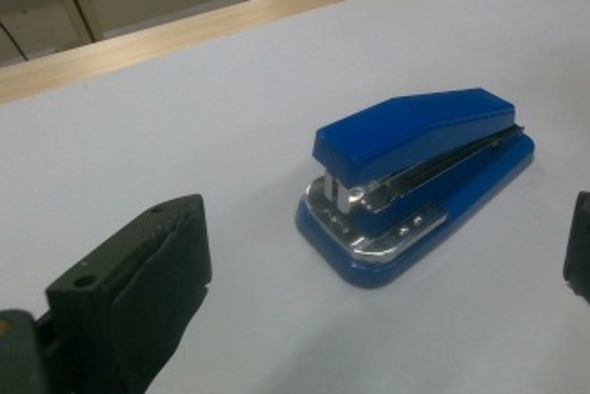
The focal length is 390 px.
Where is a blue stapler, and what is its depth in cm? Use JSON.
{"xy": [420, 155], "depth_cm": 15.7}
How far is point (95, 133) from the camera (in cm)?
22.7
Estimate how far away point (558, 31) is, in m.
0.338
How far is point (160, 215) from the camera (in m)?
0.082
